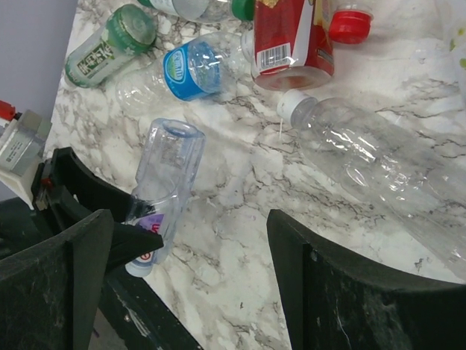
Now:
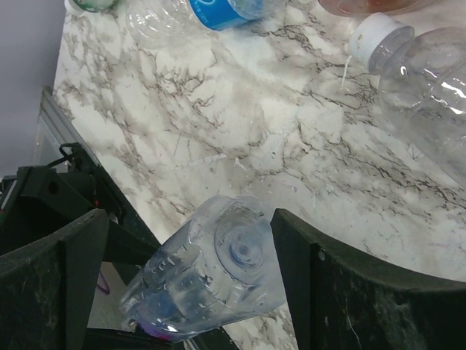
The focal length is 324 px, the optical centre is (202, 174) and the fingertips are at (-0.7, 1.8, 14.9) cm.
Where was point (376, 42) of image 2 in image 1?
[293, 107]
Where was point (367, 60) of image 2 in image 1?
[289, 119]
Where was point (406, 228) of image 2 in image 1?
[335, 237]
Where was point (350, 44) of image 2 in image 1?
[278, 109]
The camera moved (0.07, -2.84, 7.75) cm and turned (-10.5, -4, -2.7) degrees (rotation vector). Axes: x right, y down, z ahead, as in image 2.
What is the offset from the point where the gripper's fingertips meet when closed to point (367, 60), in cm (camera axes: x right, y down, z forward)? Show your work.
Same point in image 1: (289, 119)
Lens distortion: small
Corrected for the turn = (289, 119) rotated by (10.5, 4, 2.7) degrees = (323, 58)
Shift in x = 323 - 367 = -44 px
Pixels from centre = 323 - 202 = 121 px
Depth = (focal length * move right - pixels from centre * move ahead) / shift = (324 * 0.07 - 121 * 7.75) / (-44) = (22.68 - 937.75) / (-44) = -915.07 / (-44) = 20.8 cm
Right of the camera = (x - centre x) * depth / focal length = (367 - 202) * 20.8 / 324 = 10.6 cm
Down from the camera = (y - centre y) * depth / focal length = (60 - 174) * 20.8 / 324 = -7.3 cm
Offset = (right, down, depth) - fingertips = (10.6, -7.3, 20.8) - (-0.7, 1.8, 14.9) = (11.3, -9.1, 5.9) cm
If I closed now, would that point be between the fingertips? no
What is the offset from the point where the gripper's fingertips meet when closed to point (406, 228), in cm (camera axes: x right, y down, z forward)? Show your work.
Same point in image 1: (335, 237)
Lens distortion: small
Corrected for the turn = (335, 237) rotated by (10.5, 4, 2.7) degrees = (357, 185)
Shift in x = 357 - 406 = -49 px
Pixels from centre = 357 - 202 = 155 px
Depth = (focal length * move right - pixels from centre * move ahead) / shift = (324 * 0.07 - 155 * 7.75) / (-49) = (22.68 - 1201.25) / (-49) = -1178.57 / (-49) = 24.1 cm
Right of the camera ≈ 15.3 cm
Down from the camera ≈ 4.1 cm
Offset = (right, down, depth) - fingertips = (15.3, 4.1, 24.1) - (-0.7, 1.8, 14.9) = (16.0, 2.3, 9.2) cm
If I closed now, would that point be between the fingertips? no
